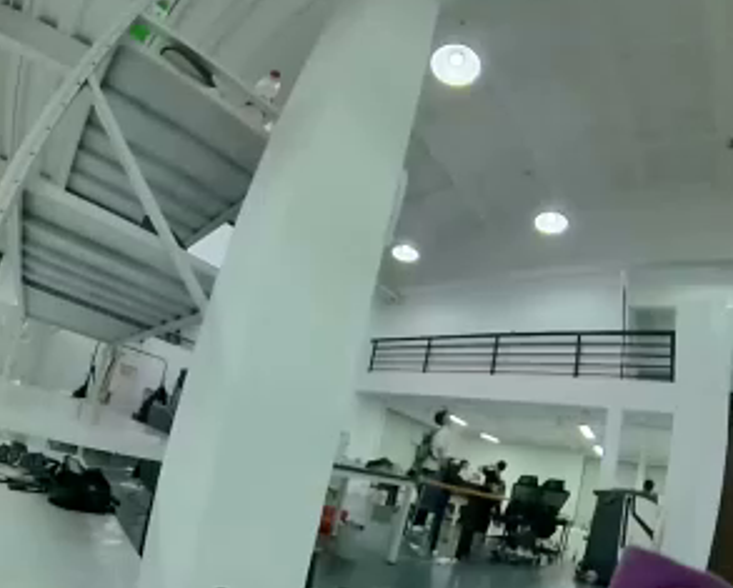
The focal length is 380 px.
Q1. Give me the range from the camera to the spot at (303, 171). I need it in m.
A1. 0.7

Q2. What's the depth of the spot at (666, 436) in this frame? I need it in m.
A2. 4.2

Q3. Need to know how much deeper the spot at (216, 178) is than the spot at (113, 128). I need it in m.
A3. 0.6

